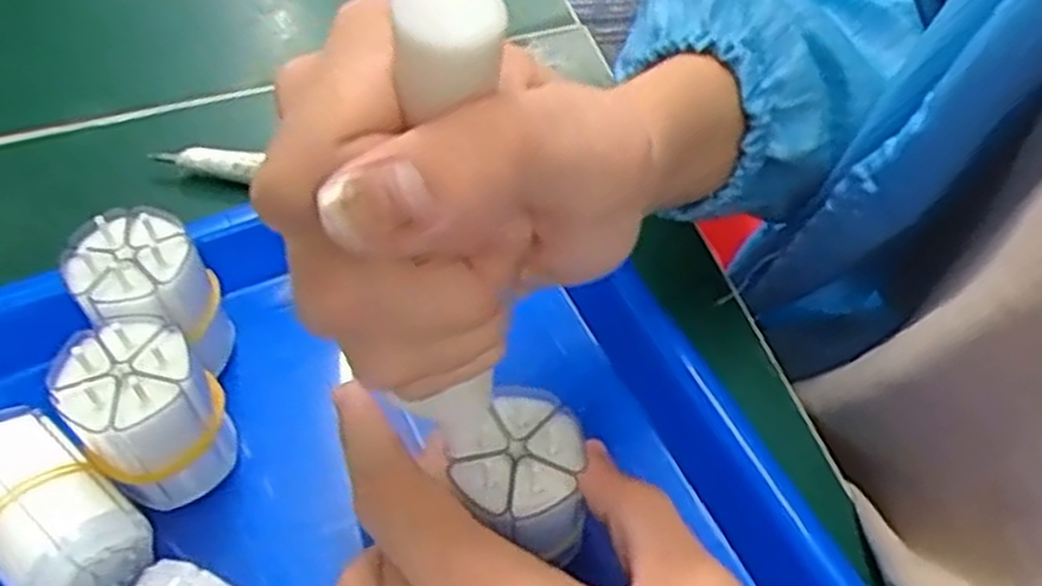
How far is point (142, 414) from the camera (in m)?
0.267
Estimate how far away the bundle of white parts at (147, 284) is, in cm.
31.3
